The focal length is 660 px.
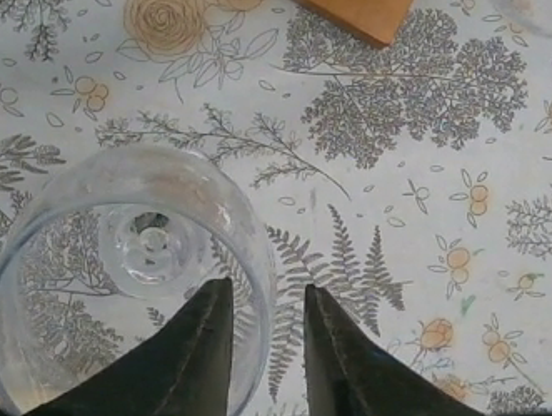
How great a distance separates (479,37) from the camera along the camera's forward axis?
34.0 centimetres

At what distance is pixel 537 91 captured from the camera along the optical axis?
13.71 inches

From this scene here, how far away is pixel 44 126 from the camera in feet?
1.050

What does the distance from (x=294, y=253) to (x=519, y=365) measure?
14.7 centimetres

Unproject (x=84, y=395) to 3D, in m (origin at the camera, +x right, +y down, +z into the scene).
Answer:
(-0.025, 0.024, 0.083)

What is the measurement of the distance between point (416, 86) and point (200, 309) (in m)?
0.249

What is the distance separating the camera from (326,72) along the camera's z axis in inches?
13.12

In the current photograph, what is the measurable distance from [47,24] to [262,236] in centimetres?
14.8

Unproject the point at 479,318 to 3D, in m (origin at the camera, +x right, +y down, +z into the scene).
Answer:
(0.113, 0.061, 0.363)

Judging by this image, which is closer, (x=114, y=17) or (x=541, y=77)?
(x=114, y=17)

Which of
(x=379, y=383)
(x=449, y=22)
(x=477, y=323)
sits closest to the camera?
(x=379, y=383)

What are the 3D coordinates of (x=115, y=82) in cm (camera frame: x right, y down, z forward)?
(-7.8, -6.1, 32.1)

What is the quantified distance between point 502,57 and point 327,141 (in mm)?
102

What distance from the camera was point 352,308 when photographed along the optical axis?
0.353 metres

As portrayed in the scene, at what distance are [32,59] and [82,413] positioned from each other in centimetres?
27.5

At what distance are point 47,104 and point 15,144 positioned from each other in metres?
0.025

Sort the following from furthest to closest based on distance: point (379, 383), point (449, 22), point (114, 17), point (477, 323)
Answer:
1. point (477, 323)
2. point (449, 22)
3. point (114, 17)
4. point (379, 383)

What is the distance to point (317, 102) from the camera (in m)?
0.335

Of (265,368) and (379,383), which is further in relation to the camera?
(265,368)

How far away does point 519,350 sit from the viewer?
0.368 metres

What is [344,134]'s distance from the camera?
13.33 inches

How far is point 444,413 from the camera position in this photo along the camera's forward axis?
77 millimetres

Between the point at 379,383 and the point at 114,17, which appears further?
the point at 114,17
